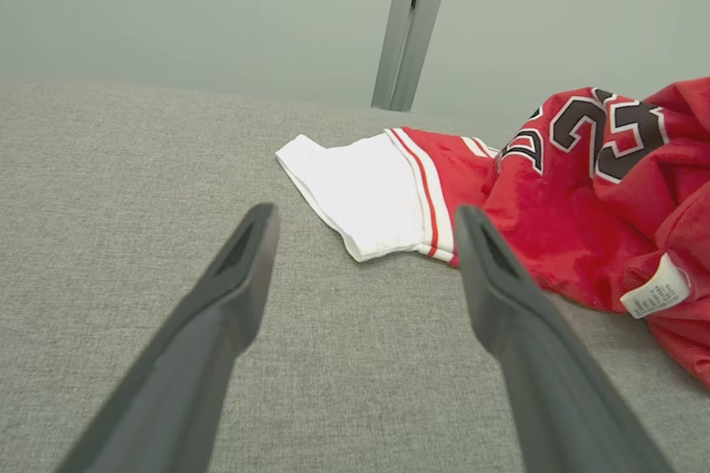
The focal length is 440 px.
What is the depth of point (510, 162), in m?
0.28
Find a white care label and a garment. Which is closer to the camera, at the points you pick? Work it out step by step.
White care label: at (665, 292), depth ≈ 20.5 cm
Garment: at (625, 192), depth ≈ 25.2 cm
Depths: 20.5 < 25.2
Closer to the camera: white care label
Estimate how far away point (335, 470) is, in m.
0.17
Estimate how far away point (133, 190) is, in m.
0.28
